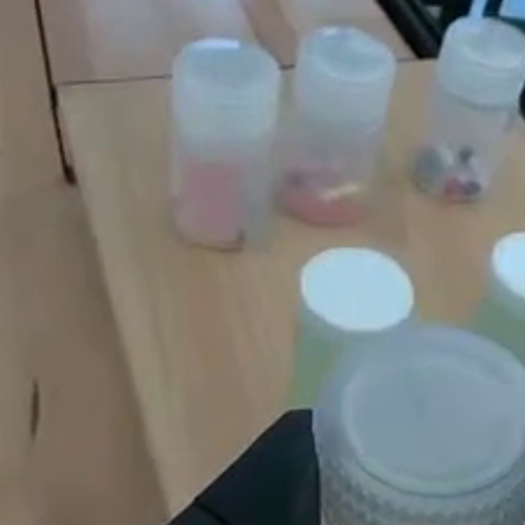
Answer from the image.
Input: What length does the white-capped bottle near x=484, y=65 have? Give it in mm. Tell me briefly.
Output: Estimated 68 mm.
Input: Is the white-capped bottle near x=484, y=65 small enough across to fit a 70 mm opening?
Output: yes
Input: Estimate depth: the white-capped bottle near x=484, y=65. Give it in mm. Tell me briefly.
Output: Close to 260 mm.
